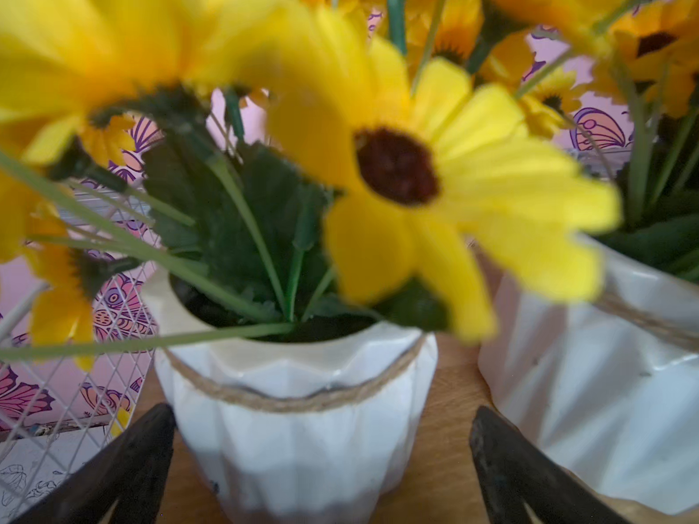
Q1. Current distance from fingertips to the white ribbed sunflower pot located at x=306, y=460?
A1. 1.0 inches

